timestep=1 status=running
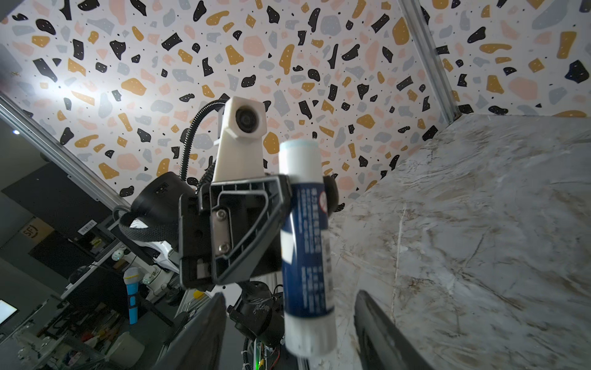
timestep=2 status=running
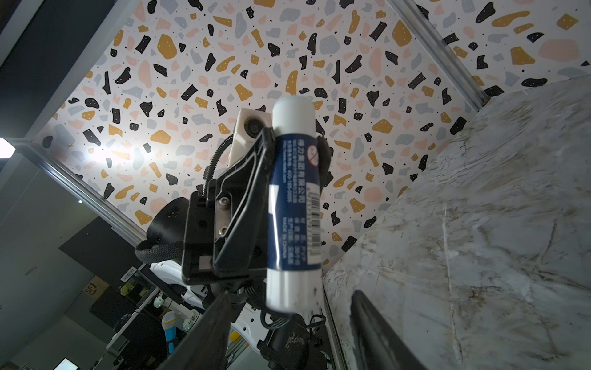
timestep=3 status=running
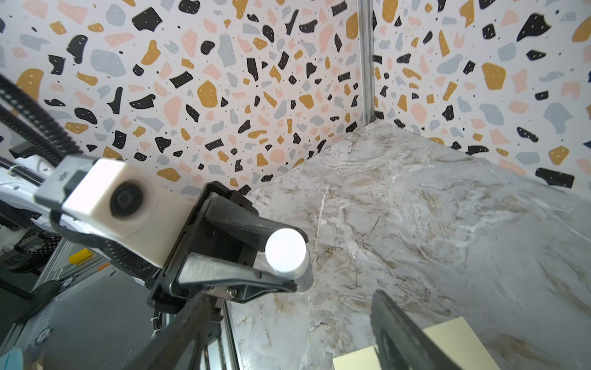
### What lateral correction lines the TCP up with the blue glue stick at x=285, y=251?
left by 2 millimeters

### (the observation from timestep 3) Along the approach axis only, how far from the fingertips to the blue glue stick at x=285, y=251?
28 millimeters

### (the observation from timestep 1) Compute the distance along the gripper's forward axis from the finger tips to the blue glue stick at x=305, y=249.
11 millimeters

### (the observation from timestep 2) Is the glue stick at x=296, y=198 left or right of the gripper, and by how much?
right by 3 millimeters

